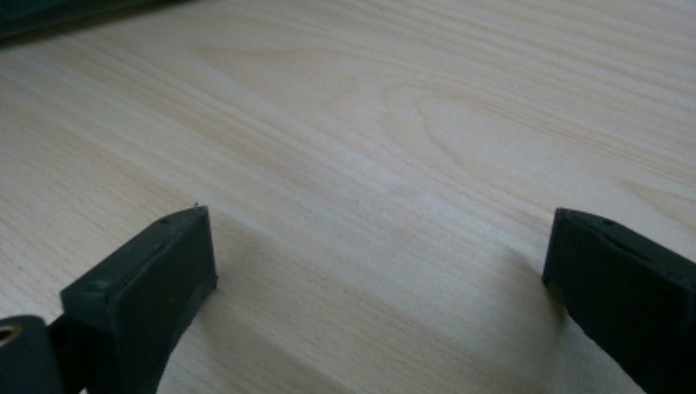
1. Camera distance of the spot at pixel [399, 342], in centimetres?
About 9.1 cm.
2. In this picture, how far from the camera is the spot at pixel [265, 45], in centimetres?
About 14.2 cm.
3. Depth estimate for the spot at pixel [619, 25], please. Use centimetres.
About 14.8 cm.
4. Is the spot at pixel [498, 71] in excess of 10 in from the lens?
No.
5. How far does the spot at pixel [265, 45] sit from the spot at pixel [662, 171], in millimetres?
About 147 mm.
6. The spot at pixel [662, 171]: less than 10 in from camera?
Yes.
